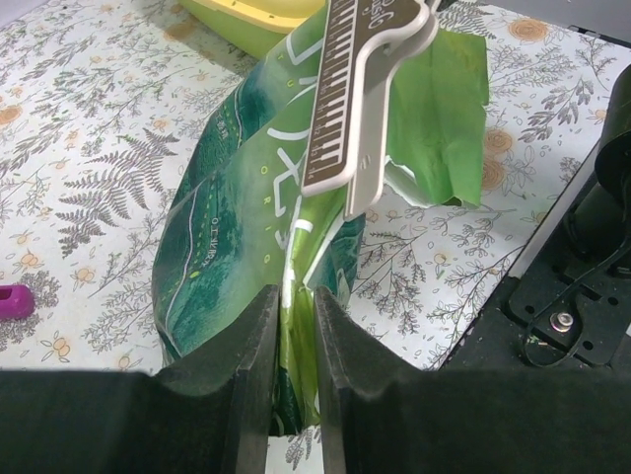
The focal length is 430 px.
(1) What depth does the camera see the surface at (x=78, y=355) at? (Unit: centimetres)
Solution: 31.5 centimetres.
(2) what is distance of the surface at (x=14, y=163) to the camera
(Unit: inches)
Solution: 16.9 inches.
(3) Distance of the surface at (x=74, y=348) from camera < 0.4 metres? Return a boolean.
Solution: True
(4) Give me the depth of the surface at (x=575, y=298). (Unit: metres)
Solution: 0.296 metres.
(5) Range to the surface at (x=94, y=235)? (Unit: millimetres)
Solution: 372 millimetres.
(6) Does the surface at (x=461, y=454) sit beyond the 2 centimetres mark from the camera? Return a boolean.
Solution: True
